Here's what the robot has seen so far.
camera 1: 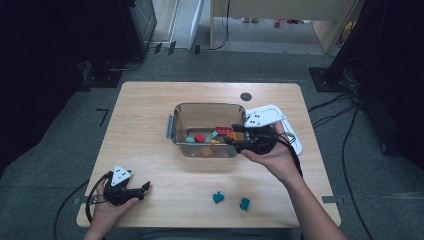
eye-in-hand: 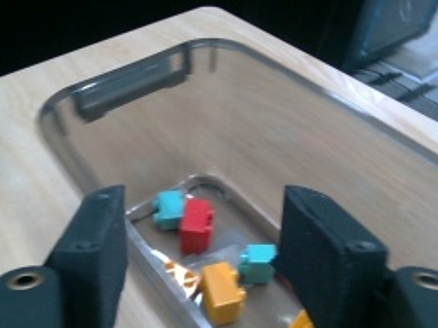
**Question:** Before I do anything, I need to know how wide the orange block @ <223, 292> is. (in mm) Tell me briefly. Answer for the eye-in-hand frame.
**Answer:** The span of the orange block @ <223, 292> from edge to edge is 28 millimetres.

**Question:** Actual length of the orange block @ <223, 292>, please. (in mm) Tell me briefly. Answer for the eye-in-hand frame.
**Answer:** The physical length of the orange block @ <223, 292> comes to roughly 42 millimetres.

